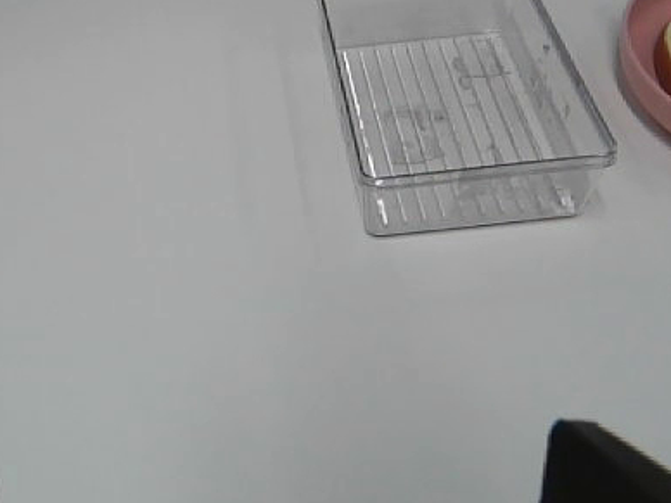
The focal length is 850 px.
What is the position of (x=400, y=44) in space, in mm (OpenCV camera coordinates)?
(44, -143, 596)

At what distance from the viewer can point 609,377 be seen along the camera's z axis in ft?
1.377

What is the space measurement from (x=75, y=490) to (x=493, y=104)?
0.345 meters

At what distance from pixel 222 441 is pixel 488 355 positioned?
0.450ft

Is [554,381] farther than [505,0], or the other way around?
[505,0]

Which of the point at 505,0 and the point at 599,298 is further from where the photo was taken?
the point at 505,0

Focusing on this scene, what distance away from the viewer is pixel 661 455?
1.289 feet

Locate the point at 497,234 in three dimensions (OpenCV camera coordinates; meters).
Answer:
(0.089, -0.009, 0.481)

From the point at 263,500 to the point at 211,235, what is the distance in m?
0.162

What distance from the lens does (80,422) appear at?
39.7 cm

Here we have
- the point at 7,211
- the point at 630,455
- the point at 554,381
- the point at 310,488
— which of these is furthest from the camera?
the point at 7,211

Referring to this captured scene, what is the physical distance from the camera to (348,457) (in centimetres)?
38.9

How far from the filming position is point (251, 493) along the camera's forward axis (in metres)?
0.375

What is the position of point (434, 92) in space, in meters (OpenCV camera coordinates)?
(0.064, -0.103, 0.562)

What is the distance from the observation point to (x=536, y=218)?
0.488 m

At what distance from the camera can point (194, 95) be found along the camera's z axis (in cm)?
55.8

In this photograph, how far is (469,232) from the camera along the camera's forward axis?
482mm

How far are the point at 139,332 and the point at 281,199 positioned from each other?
0.119 metres

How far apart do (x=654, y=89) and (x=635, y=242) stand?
0.356 ft

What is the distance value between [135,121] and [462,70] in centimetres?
21.8

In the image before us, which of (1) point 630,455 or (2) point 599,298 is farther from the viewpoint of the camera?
(2) point 599,298

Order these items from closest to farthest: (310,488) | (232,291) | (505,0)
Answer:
1. (310,488)
2. (232,291)
3. (505,0)

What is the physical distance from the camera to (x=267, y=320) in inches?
17.27
